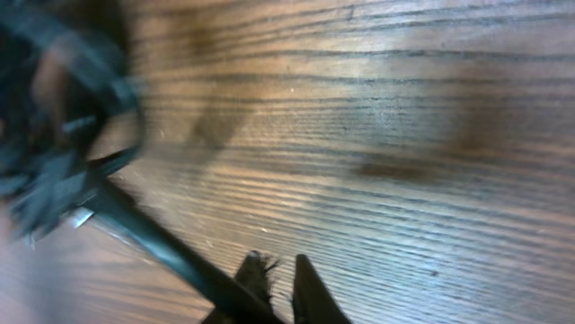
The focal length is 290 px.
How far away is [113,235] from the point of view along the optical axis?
22.0 centimetres

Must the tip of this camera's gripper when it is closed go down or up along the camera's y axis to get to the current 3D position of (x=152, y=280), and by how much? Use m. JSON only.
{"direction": "down", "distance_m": 0.053}

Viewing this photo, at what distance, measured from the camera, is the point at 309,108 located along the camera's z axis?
12.2cm

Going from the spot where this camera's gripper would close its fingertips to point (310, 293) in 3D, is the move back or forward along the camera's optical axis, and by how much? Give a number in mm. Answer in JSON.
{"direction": "back", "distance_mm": 29}

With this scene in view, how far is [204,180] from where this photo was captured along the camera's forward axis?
16.1 centimetres

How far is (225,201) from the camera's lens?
15.8cm

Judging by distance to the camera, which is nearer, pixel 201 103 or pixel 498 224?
pixel 498 224

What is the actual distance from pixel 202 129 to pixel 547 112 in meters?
0.138

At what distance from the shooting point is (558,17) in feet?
0.268

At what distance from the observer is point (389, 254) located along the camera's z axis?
124 millimetres

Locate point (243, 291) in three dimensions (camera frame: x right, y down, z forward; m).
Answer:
(-0.009, 0.030, 0.066)

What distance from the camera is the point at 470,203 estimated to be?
0.343ft

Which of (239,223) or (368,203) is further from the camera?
(239,223)

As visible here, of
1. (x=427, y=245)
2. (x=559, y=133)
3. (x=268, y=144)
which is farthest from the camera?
(x=268, y=144)

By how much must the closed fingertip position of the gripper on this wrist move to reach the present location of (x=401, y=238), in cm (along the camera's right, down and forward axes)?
(4.8, -0.3, 2.5)

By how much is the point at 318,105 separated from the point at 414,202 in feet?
0.177

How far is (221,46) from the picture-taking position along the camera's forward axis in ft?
0.435

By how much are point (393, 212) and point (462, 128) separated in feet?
0.135

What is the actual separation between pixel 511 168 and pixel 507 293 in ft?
0.159

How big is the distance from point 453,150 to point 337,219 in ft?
0.179

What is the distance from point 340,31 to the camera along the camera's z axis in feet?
0.356

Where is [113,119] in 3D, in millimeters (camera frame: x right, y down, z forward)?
(-107, -26, 180)

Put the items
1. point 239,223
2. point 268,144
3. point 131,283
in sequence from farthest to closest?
point 131,283
point 239,223
point 268,144

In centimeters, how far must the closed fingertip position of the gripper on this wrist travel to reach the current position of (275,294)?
7.7

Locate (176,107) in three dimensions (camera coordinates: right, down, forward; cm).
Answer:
(-5.8, -2.8, 15.5)

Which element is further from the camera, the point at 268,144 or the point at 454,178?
the point at 268,144

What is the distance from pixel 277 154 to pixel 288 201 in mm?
23
